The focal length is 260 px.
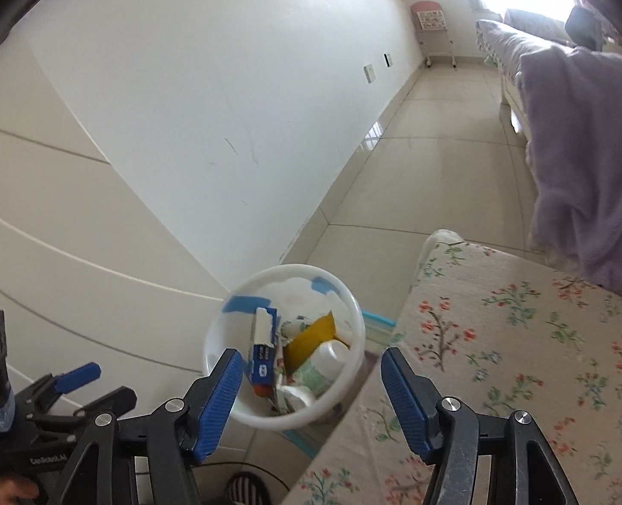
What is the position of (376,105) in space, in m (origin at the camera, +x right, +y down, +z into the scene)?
(0.300, -0.700, 1.083)

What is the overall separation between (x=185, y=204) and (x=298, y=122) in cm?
40.5

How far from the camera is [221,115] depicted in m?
0.481

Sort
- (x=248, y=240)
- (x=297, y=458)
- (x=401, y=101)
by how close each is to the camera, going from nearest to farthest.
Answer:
(x=297, y=458), (x=248, y=240), (x=401, y=101)

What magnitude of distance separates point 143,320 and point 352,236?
600mm

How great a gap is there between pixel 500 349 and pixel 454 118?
1326mm

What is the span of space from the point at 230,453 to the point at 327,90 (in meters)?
1.041

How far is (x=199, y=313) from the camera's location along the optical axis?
373 mm

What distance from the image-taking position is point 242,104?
0.517m

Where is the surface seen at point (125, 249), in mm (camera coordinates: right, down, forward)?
(-228, -11, 270)

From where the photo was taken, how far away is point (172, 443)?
0.163 feet

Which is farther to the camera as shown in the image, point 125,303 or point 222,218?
point 222,218

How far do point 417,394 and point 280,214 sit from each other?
2.032ft

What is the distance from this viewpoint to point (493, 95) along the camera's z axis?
1.168m

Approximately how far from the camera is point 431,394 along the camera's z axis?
2.91 inches

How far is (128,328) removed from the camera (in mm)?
269

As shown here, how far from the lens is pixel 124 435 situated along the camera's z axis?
51 millimetres

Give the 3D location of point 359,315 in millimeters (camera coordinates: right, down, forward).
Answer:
(46, 60, 246)

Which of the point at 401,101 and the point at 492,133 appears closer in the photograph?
the point at 492,133

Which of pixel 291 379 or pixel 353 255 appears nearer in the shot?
pixel 291 379

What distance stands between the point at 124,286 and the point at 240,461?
0.447 m

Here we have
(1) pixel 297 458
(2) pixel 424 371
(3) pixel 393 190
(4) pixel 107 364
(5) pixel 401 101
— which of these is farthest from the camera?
(5) pixel 401 101

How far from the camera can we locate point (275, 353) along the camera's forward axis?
28.5 cm
